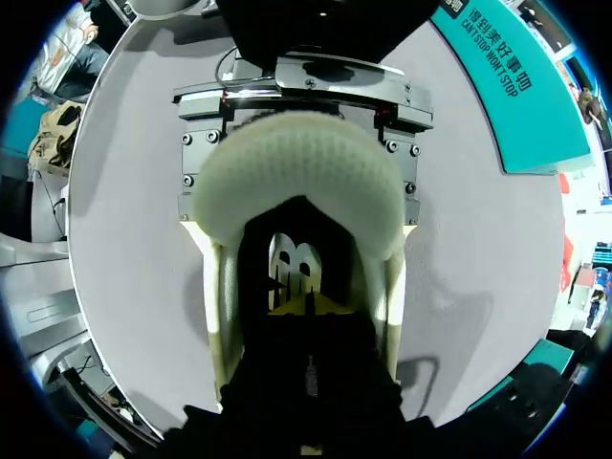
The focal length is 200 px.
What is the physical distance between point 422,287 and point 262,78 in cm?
18.5

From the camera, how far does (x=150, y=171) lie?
143mm

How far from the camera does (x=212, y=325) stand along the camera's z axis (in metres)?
0.06

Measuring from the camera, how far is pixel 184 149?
8.1 cm

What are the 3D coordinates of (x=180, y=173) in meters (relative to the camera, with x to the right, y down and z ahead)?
(-0.111, -0.040, 0.144)

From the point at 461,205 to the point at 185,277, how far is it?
254mm

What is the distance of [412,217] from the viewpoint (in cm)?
9.5

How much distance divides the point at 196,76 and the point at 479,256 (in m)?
0.35

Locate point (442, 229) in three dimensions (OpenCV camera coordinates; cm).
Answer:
(11.5, 0.9, 15.0)

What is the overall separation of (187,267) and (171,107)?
0.16 meters

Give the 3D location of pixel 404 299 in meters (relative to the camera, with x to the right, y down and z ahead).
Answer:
(0.079, 0.067, 0.147)

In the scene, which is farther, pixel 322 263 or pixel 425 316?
pixel 425 316

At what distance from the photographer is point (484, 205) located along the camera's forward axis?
15.3 cm

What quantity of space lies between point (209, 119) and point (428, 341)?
0.804 feet

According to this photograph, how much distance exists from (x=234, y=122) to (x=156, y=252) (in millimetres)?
133

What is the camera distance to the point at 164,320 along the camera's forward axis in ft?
0.46

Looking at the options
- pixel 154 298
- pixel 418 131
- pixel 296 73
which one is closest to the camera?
pixel 296 73

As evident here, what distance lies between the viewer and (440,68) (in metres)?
0.16

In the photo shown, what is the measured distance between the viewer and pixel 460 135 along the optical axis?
0.15m

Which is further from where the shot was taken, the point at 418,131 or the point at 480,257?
the point at 480,257

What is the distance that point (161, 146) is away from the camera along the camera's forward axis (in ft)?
0.47

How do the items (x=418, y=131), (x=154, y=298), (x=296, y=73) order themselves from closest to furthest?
1. (x=296, y=73)
2. (x=418, y=131)
3. (x=154, y=298)
